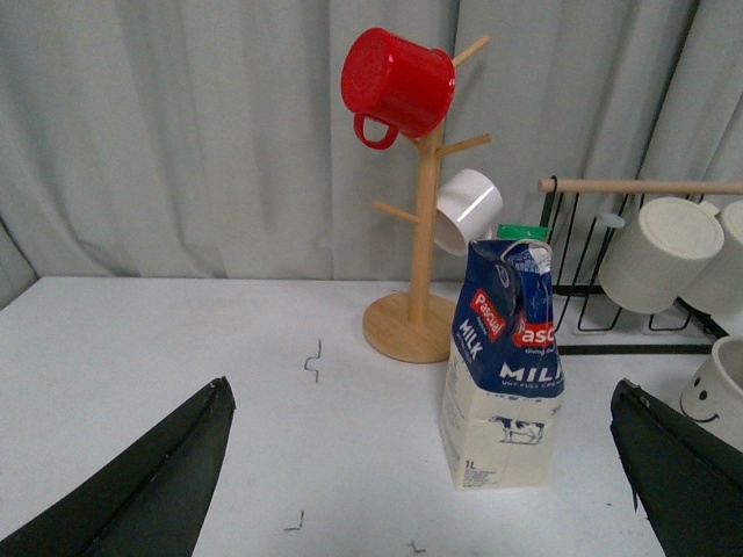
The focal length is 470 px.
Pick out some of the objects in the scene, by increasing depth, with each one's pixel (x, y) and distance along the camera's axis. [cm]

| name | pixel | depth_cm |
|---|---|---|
| milk carton | [504, 385] | 30.1 |
| red mug | [392, 80] | 33.9 |
| white mug | [713, 398] | 36.3 |
| white mug | [670, 241] | 41.4 |
| white mug | [468, 204] | 47.3 |
| gray curtain | [195, 138] | 50.6 |
| wooden mug tree | [415, 325] | 52.7 |
| black dish rack | [576, 273] | 57.6 |

